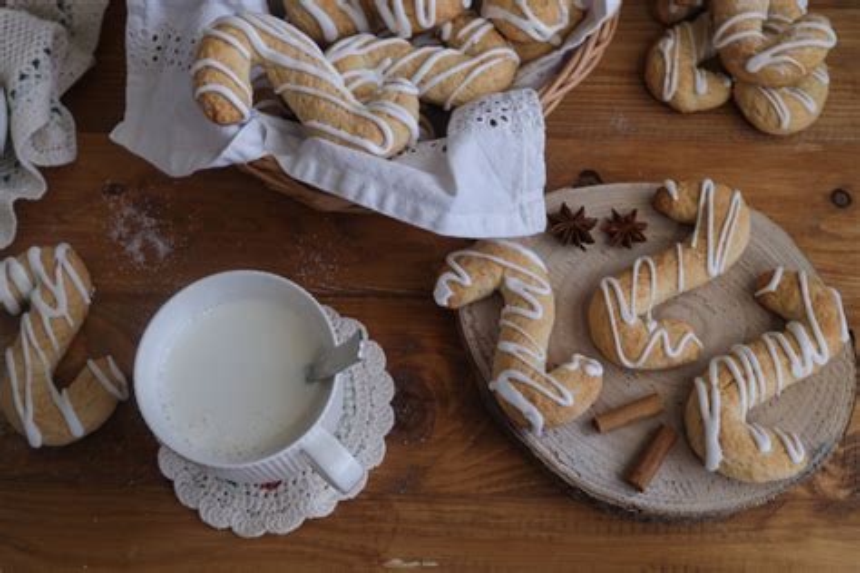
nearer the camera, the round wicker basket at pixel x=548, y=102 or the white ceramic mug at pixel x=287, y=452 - the white ceramic mug
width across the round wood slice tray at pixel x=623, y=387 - 9.2 in
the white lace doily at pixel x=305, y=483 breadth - 5.6 in
